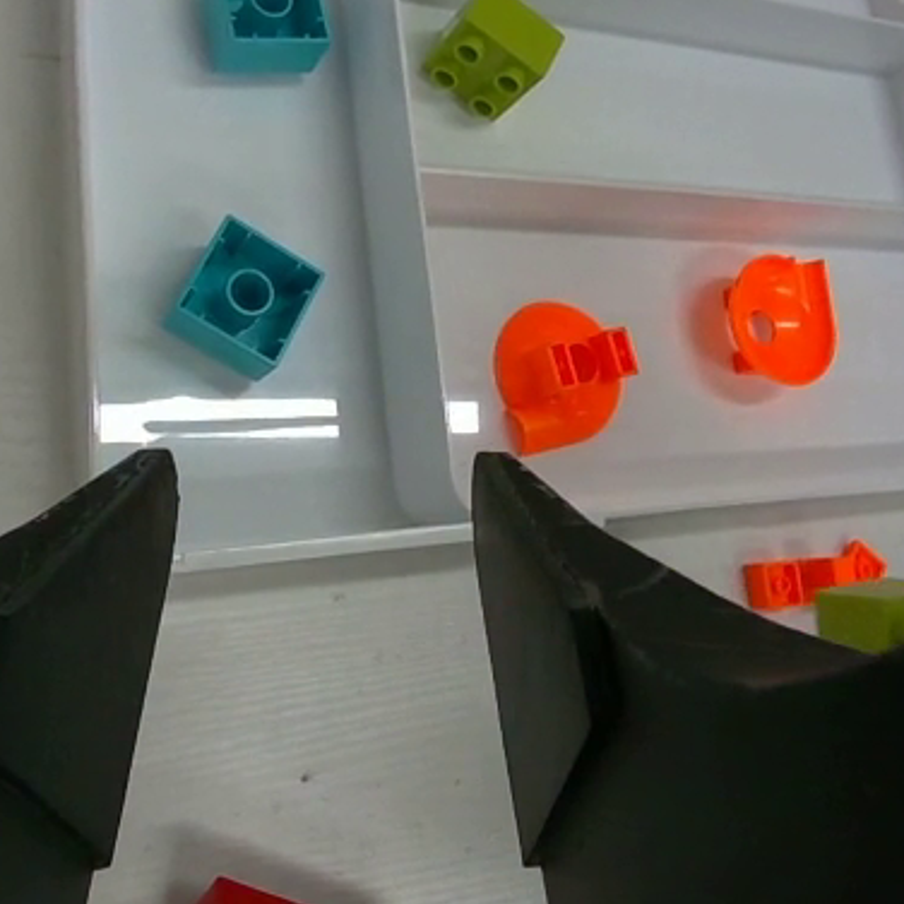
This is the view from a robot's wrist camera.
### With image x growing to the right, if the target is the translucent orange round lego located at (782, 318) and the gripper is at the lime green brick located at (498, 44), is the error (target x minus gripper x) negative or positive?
positive

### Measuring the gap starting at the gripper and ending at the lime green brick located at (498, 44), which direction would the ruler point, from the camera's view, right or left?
right

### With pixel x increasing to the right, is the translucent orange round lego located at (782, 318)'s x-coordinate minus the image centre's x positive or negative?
positive

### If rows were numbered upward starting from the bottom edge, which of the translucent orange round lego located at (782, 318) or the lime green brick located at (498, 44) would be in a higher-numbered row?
the lime green brick

